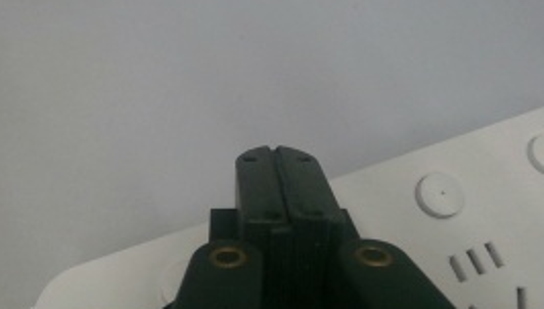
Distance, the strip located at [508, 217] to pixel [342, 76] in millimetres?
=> They're about 86 millimeters apart.
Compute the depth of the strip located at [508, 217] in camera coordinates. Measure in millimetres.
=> The depth is 144 millimeters.
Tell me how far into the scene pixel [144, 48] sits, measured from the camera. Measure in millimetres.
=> About 193 millimeters from the camera.
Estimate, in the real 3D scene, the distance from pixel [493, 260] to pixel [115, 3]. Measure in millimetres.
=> About 184 millimeters, straight-line.
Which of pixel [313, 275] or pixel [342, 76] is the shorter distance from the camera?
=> Pixel [313, 275] is nearer the lens.
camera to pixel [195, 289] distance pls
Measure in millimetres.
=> It's roughly 62 millimeters from the lens.
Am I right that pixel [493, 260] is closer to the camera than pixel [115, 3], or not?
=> yes
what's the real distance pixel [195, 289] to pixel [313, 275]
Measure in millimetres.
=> Close to 23 millimeters.
